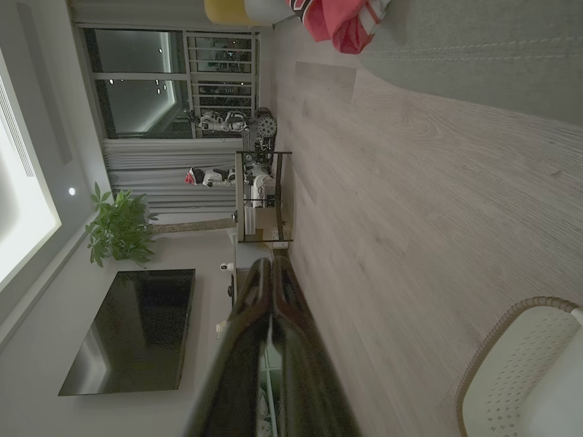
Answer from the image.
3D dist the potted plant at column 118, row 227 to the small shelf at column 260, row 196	1.78 m
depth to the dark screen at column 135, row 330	2.42 m
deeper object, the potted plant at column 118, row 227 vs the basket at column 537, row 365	The potted plant
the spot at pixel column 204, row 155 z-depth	3.90 m
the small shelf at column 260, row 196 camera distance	3.18 m
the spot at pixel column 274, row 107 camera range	3.44 m
